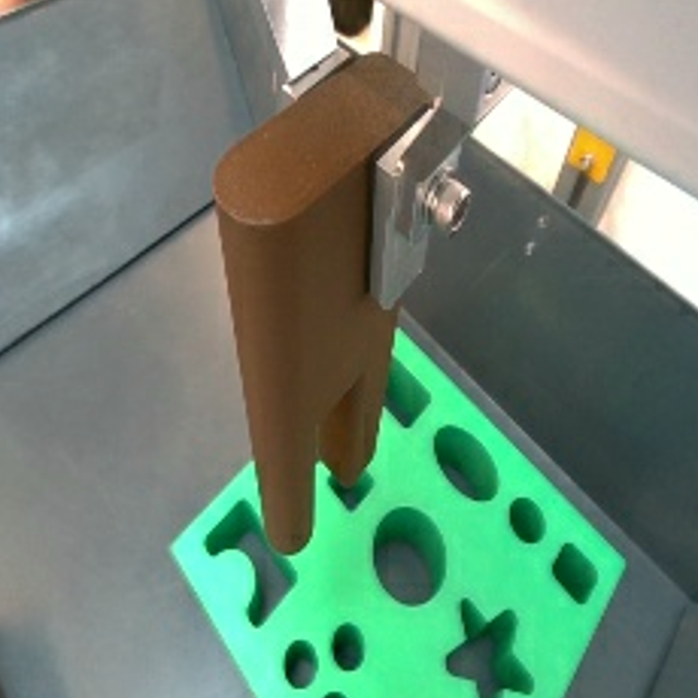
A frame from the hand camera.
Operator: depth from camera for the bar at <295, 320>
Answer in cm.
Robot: about 12.1cm
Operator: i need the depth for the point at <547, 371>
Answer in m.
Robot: about 0.415m
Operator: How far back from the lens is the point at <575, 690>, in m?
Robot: about 0.354m
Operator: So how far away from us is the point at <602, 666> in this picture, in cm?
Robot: about 36.3cm
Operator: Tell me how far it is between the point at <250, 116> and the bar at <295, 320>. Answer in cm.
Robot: about 50.6cm
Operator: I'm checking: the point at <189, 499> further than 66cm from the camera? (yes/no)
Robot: no
